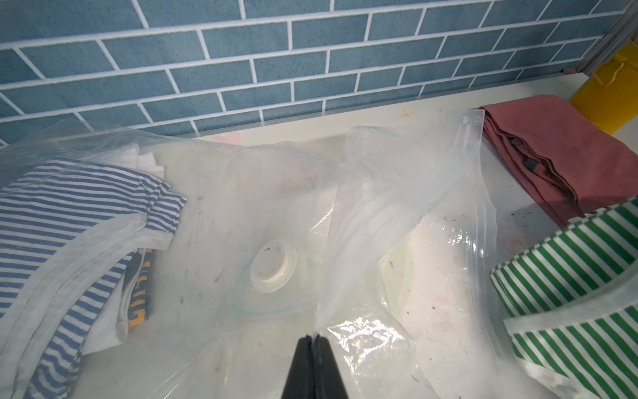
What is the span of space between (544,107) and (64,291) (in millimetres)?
732

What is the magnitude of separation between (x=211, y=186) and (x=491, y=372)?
0.39m

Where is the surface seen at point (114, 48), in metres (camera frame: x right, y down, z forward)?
(-0.246, -0.183, 0.276)

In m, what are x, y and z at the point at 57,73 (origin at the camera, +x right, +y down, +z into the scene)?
(-0.323, -0.158, 0.281)

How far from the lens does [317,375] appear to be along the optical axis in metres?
0.07

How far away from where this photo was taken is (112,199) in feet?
1.00

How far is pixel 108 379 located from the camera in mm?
216

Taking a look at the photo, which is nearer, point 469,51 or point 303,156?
point 303,156

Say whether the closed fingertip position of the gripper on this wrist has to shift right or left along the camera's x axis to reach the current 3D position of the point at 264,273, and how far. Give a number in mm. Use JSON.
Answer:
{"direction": "left", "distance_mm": 58}

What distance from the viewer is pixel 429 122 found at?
405 millimetres

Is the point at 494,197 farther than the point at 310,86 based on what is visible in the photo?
No

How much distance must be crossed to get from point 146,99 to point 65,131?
123 mm

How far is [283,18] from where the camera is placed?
0.978ft

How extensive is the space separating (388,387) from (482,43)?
0.54m

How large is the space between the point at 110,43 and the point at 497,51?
0.63m

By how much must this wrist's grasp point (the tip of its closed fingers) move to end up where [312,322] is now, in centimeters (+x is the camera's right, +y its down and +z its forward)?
(0.0, 6.7, 14.7)

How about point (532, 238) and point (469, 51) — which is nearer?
point (532, 238)

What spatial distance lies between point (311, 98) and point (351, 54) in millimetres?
91

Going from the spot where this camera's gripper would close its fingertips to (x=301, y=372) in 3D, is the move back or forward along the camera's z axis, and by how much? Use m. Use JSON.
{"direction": "back", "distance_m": 0.024}

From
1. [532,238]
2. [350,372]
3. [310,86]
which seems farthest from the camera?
[310,86]

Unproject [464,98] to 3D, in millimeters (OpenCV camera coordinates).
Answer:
(302, -202, 445)

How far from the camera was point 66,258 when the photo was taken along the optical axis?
0.27 m

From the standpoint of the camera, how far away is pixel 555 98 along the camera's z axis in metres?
0.39

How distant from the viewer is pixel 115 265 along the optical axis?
10.45 inches

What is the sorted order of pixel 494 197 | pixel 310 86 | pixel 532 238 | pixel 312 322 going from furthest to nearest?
pixel 310 86
pixel 494 197
pixel 532 238
pixel 312 322

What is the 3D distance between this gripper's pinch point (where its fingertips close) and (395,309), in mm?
184

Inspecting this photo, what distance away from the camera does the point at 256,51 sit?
0.32m
